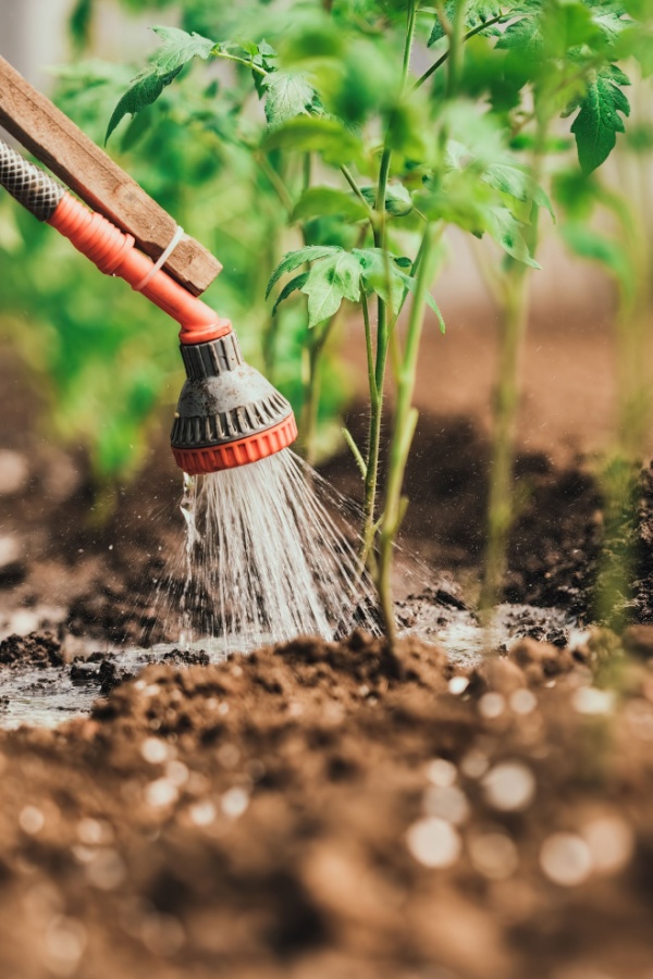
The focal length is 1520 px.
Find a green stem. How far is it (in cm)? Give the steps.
Pixel: (403, 434)
Edge pixels: (390, 646), (429, 225)
Apparent size = sqrt((429 - 390)^2 + (646 - 225)^2) = 423 px
Physical size ≈ 18.5 cm
Depth = focal length * physical size / apparent size = 1520 * 18.5 / 423 = 66.5 cm
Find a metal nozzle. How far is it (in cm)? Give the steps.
Pixel: (226, 410)
Edge pixels: (210, 341), (239, 465)
Apparent size = sqrt((239 - 210)^2 + (465 - 341)^2) = 127 px
Physical size ≈ 6.0 cm
Depth = focal length * physical size / apparent size = 1520 * 6.0 / 127 = 71.8 cm
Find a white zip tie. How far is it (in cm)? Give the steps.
Pixel: (161, 258)
Edge pixels: (137, 292), (183, 228)
Apparent size = sqrt((183 - 137)^2 + (292 - 228)^2) = 79 px
Physical size ≈ 3.6 cm
Depth = focal length * physical size / apparent size = 1520 * 3.6 / 79 = 69.3 cm
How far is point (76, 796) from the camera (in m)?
0.593
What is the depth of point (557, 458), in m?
1.023
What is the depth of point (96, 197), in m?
0.703
